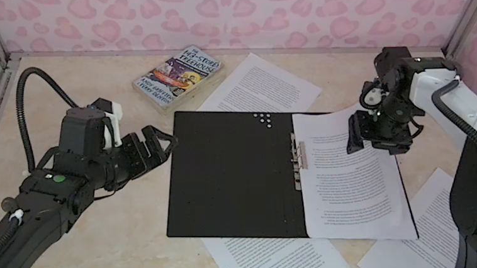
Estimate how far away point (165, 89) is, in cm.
112.7
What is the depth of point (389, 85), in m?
0.772
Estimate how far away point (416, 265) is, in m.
0.884
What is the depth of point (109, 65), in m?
1.214
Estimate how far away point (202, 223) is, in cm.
93.5
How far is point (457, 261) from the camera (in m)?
0.629
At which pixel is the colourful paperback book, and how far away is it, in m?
(180, 73), 1.159 m
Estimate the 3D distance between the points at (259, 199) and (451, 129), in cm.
42.5
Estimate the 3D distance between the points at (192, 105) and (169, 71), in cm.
11.0
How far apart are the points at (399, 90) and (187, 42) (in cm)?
61.1
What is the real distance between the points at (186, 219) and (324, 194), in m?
0.288
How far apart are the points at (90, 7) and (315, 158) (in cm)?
64.3
